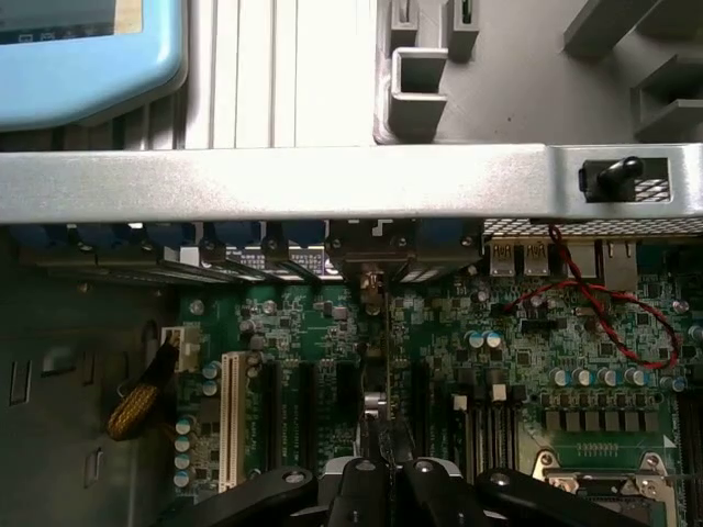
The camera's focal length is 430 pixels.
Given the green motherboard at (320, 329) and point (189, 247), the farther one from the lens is the green motherboard at (320, 329).
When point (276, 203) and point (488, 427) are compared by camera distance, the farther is point (488, 427).
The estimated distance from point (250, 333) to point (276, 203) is 16.0 cm.
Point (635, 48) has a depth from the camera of 26.7 cm.
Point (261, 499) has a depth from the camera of 9.0 cm.
